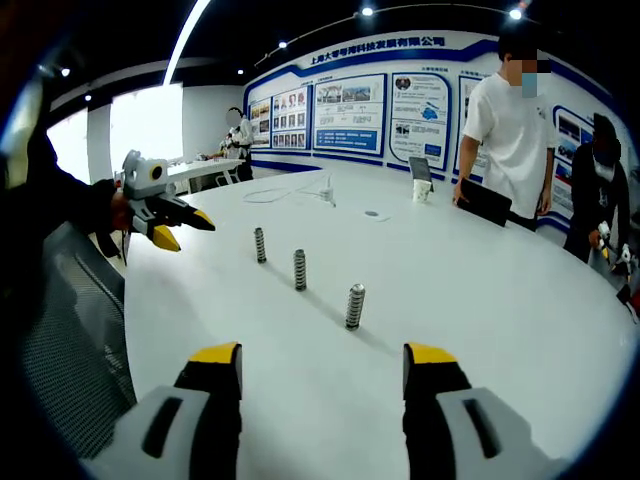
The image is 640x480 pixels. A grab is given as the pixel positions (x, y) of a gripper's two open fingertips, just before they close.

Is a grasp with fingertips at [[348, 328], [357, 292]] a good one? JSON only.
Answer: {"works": true}

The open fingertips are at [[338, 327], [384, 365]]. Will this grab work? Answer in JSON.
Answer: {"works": false, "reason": "misses"}

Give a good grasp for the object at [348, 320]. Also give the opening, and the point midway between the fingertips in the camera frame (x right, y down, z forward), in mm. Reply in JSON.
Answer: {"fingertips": [[334, 296], [376, 324]], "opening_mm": 58, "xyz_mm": [32, 66, 212]}

